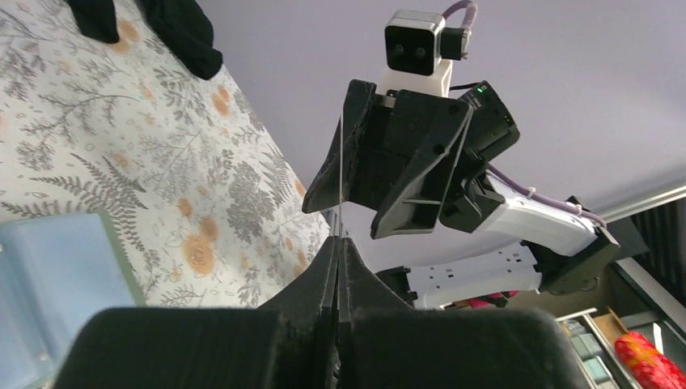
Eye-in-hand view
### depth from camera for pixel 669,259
Roughly 404.9 centimeters

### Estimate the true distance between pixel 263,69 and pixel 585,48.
Roughly 60.5 centimeters

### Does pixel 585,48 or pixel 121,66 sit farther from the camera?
Pixel 585,48

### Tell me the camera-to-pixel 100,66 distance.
Roughly 35.7 centimeters

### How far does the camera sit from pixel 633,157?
Roughly 74.6 centimeters

